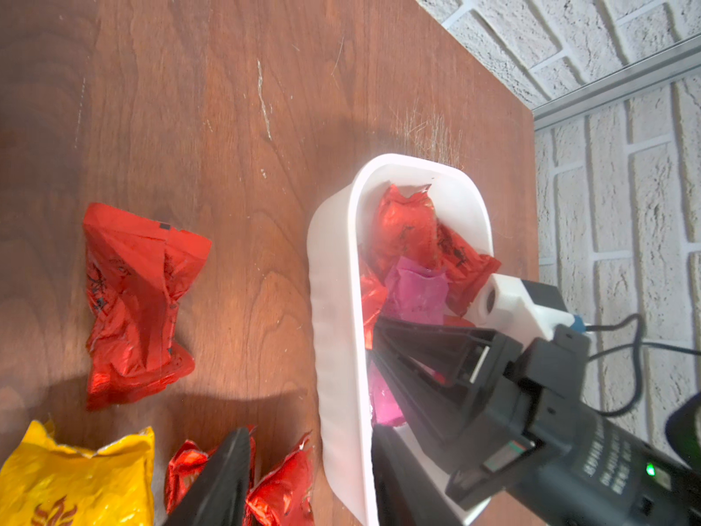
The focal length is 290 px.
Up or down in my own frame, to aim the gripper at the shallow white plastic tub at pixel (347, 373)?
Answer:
Down
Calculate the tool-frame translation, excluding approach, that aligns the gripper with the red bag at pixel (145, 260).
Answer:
Left by 7.7 cm; up by 3.0 cm
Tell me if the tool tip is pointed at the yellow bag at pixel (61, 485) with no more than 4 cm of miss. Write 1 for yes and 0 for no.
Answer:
0
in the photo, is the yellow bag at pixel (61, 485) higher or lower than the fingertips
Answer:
Lower
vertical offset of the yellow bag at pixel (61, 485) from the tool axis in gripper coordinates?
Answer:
Down by 3.8 cm
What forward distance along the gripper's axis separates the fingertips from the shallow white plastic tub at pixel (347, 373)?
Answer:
7.1 cm
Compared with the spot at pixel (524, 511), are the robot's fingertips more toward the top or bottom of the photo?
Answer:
Top
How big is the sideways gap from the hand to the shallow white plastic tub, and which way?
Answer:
Right by 2.1 cm
